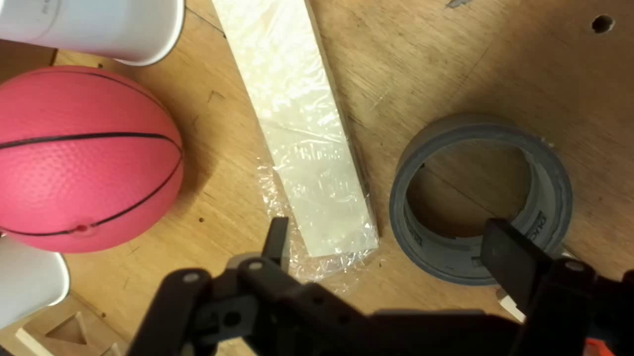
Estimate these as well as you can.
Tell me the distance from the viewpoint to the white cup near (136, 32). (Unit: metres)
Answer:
About 0.234m
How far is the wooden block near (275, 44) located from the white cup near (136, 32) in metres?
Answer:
About 0.092m
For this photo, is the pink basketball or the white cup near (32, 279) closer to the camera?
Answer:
The pink basketball
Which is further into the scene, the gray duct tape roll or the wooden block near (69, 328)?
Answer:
The wooden block
